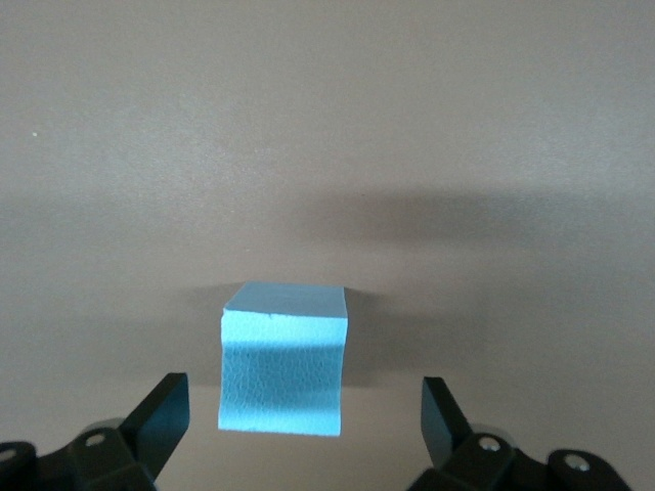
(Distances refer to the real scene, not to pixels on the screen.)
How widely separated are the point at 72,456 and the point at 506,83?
0.831 feet

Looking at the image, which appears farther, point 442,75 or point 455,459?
point 442,75

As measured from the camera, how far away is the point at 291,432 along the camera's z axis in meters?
0.17

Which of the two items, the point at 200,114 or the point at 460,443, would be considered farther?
the point at 200,114

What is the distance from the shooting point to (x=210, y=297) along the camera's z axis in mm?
237

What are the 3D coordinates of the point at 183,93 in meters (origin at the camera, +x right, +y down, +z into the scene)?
(-0.083, -0.088, 0.222)

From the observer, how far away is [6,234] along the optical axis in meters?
0.23

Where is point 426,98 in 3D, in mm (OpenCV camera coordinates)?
(54, -86, 224)

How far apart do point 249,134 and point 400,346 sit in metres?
0.15

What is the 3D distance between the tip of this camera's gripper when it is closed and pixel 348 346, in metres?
0.08

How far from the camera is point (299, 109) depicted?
0.736 ft

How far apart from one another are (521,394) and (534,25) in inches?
8.60

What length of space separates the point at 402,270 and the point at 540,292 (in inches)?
3.37

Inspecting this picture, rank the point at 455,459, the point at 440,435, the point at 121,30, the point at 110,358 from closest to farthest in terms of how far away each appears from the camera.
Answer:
the point at 455,459
the point at 440,435
the point at 121,30
the point at 110,358

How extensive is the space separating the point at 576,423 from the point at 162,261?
10.90 inches

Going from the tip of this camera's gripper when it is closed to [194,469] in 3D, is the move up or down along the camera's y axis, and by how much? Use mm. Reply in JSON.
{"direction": "down", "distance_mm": 77}

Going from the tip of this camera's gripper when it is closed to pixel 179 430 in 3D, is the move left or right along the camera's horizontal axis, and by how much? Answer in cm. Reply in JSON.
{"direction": "left", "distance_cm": 4.5}

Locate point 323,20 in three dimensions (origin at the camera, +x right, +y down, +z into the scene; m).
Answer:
(-0.004, -0.127, 0.218)

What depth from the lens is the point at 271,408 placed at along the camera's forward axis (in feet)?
0.57

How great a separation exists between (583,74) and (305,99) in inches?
6.26

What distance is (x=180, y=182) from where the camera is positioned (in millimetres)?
228

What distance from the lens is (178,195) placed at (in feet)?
0.75

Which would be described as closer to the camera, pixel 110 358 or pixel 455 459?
pixel 455 459

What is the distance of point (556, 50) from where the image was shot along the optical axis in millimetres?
222

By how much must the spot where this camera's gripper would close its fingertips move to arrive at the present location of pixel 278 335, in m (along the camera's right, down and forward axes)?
(-0.012, -0.026, 0.005)

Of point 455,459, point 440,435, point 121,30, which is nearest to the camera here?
point 455,459

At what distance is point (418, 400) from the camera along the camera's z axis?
0.809 ft
